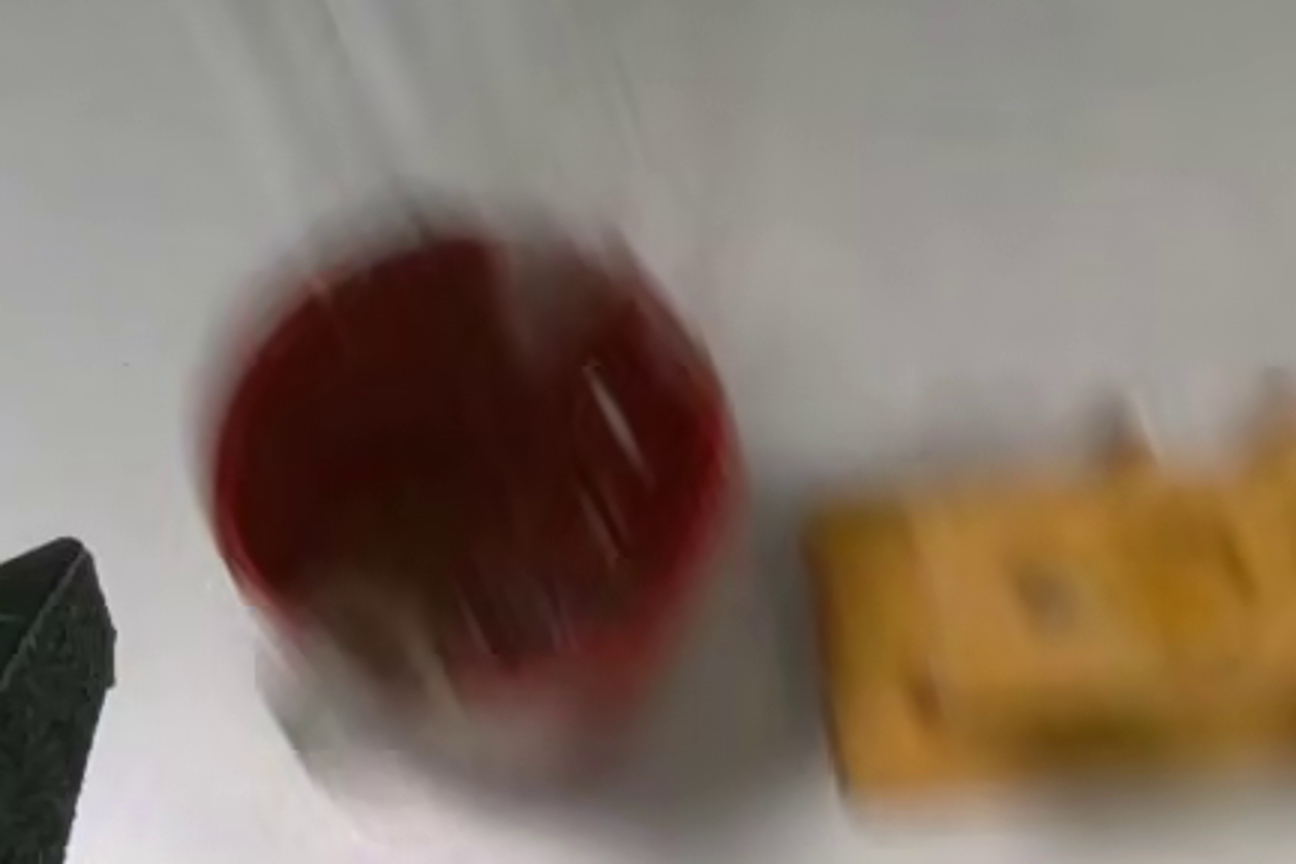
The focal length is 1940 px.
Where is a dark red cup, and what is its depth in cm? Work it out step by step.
Location: (475, 427)
Edges: (355, 702), (584, 244)
Apparent size = √((584 - 355)² + (702 - 244)²) = 512 px
Real size ≈ 8.2 cm
Distance from the camera = focal length · real size / apparent size = 1940 · 8.2 / 512 = 31.1 cm
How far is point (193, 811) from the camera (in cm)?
37.2
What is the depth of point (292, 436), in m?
0.318
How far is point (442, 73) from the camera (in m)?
0.419
